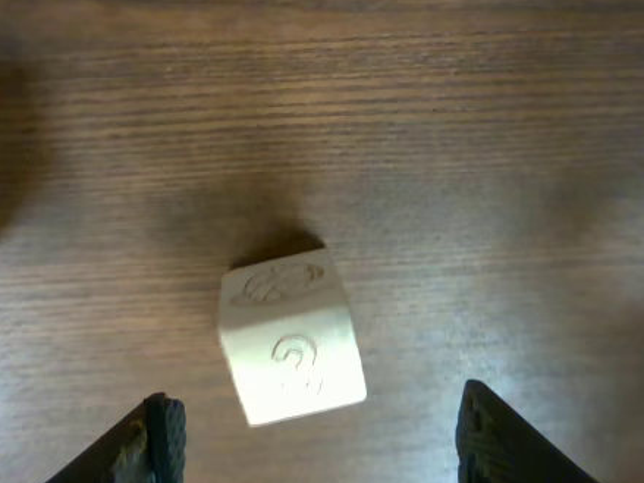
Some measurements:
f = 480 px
the block at x=285, y=322 up/down offset (gripper frame): Up by 1.1 centimeters
end effector to the block at x=285, y=322 axial: 1.7 centimeters
side shift to align with the block at x=285, y=322: Left by 0.3 centimeters
